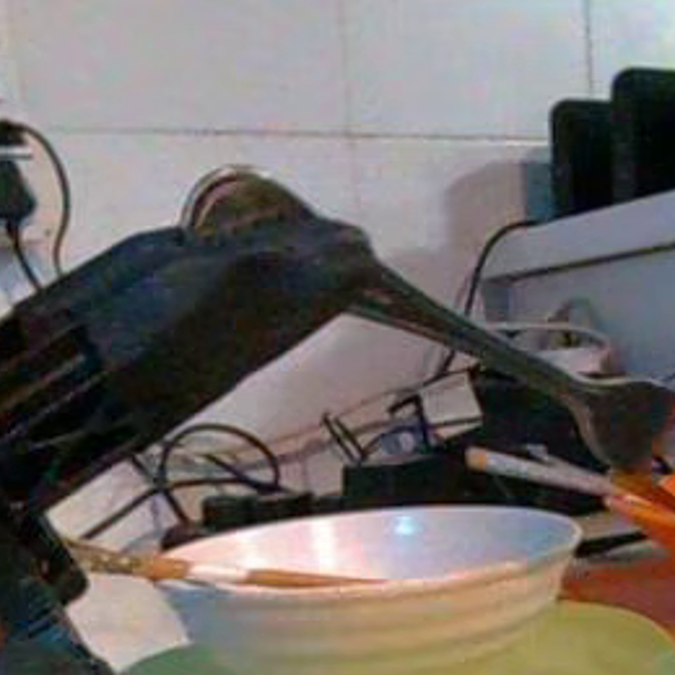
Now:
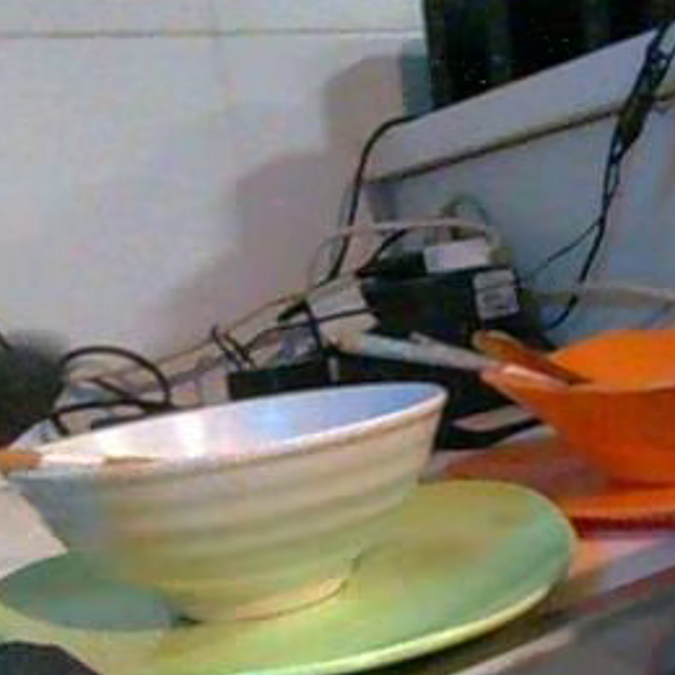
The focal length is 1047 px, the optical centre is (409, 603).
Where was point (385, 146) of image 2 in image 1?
[504, 248]
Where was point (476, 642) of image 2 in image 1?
out of view
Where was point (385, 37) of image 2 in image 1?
[512, 145]
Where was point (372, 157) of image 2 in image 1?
[491, 257]
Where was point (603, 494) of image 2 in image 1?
out of view
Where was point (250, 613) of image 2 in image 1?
out of view
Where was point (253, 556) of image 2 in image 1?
out of view
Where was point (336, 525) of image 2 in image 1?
[468, 656]
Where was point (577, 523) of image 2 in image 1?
out of view
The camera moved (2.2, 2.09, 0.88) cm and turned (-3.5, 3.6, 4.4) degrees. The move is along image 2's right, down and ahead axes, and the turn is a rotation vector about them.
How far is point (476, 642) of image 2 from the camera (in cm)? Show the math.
Match in image 1: out of view, so can't triangulate
Estimated depth: about 31.3 cm
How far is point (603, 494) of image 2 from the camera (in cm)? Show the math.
Match in image 1: out of view, so can't triangulate
Estimated depth: about 46.7 cm
